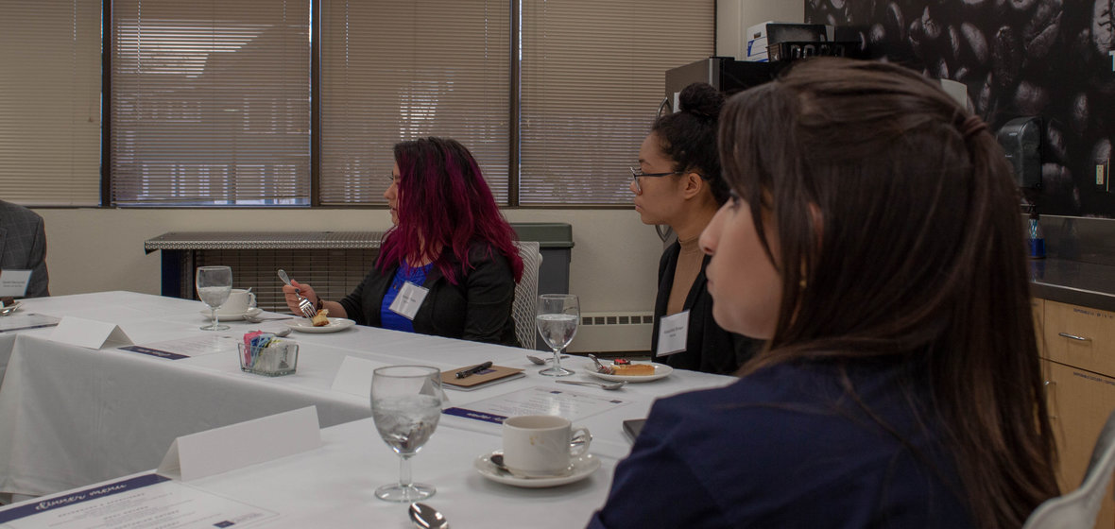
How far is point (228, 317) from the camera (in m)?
2.33
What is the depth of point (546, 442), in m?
0.94
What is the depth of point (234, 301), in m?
2.34
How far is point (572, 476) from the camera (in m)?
0.95
